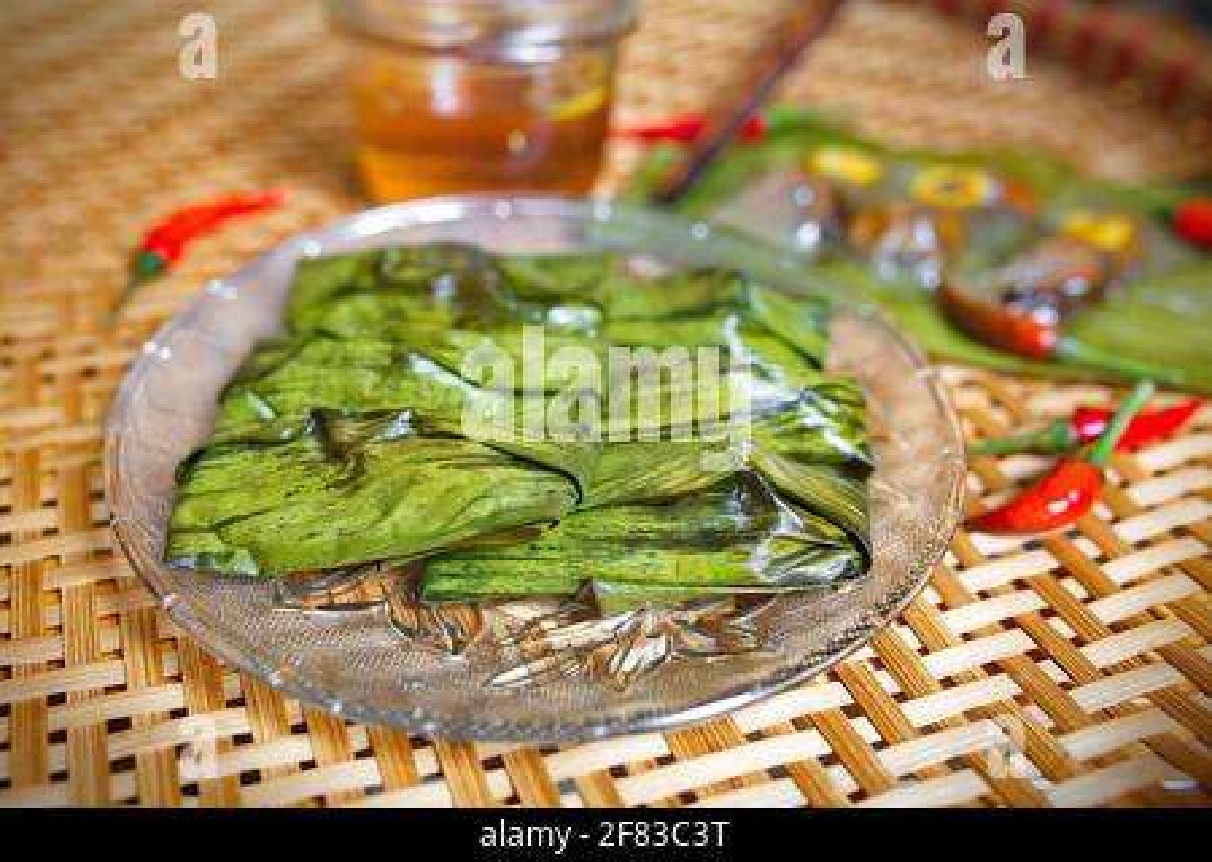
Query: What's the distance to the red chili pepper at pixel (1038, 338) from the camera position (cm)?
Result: 46.0
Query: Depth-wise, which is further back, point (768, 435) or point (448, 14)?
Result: point (448, 14)
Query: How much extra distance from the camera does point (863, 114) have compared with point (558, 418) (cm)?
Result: 19.7
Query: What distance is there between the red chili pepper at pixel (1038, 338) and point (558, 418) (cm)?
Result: 13.5
